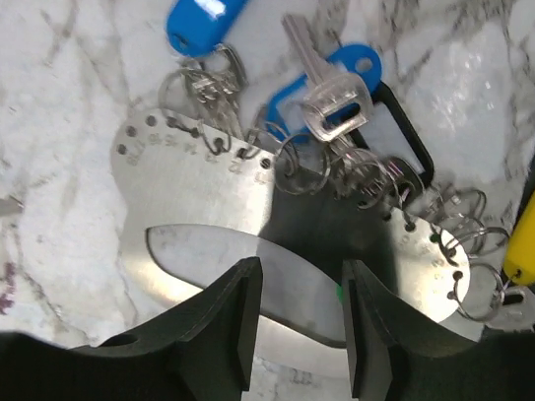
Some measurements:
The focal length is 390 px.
Is the x-value of the keys located at 325,97 larger than that of the blue tag located at 212,8 in the image?
=> yes
If the keys located at 325,97 and the blue tag located at 212,8 were packed in a box in reverse order from how the photo shows them, which side would the keys located at 325,97 be on, left or right?
=> left
To protect a centred gripper from the flat shiny plate located at 187,190, on which side should a bumper pad go, right or left?
=> left
